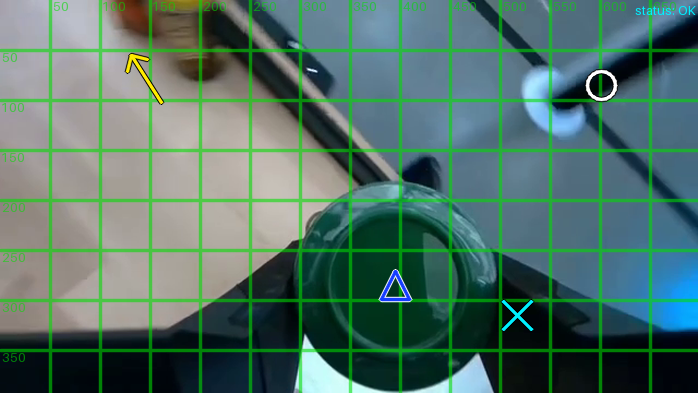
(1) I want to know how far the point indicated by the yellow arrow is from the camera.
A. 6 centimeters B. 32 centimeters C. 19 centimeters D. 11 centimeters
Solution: B.
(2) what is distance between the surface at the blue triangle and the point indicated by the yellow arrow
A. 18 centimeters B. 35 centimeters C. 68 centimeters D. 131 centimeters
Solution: B.
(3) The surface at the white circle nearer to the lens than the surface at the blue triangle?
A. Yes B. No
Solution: B.
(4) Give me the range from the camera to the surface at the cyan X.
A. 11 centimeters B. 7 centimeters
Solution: B.
